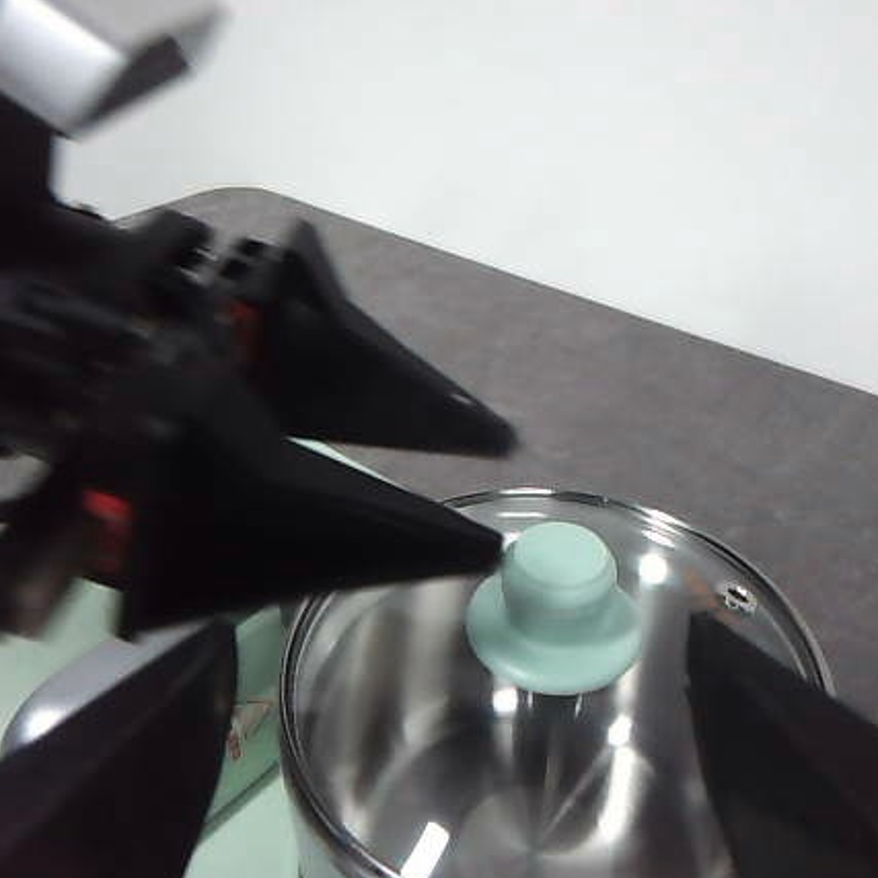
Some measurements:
[request] How far do the arm's fingertips sit from the lid seen at column 404, row 757? (Unit: centimeters)
[reply] The fingertips are 19.6 centimeters from the lid seen at column 404, row 757.
